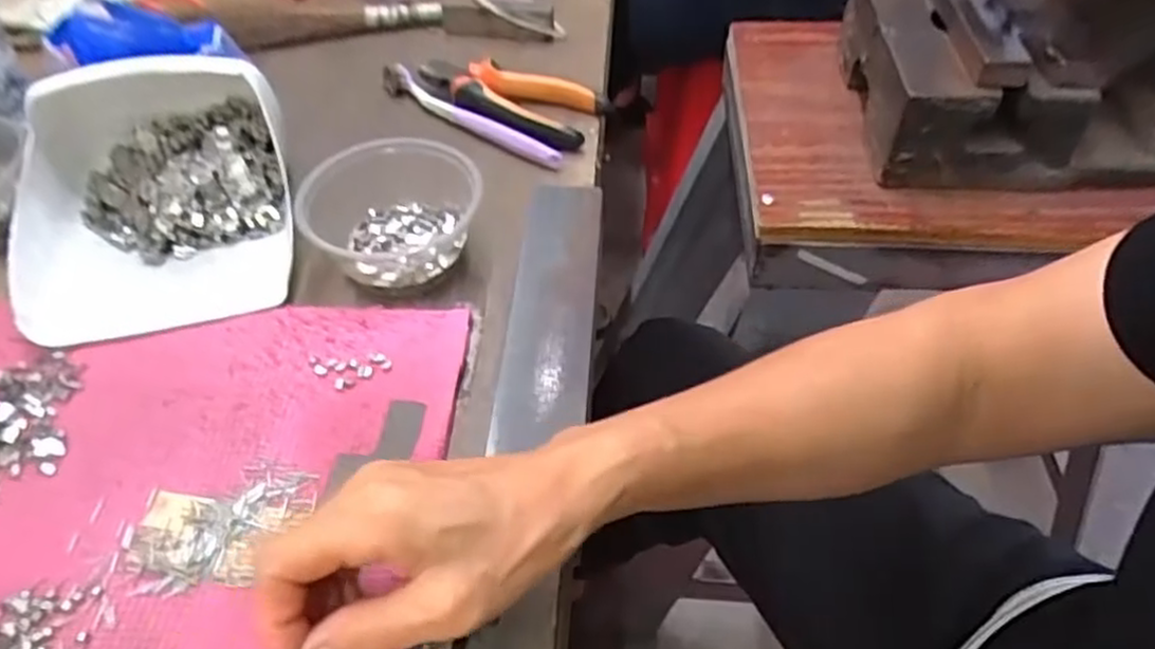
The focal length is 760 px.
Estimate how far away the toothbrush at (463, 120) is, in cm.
57.3
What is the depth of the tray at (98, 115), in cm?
46.7
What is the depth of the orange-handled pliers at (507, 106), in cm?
58.3
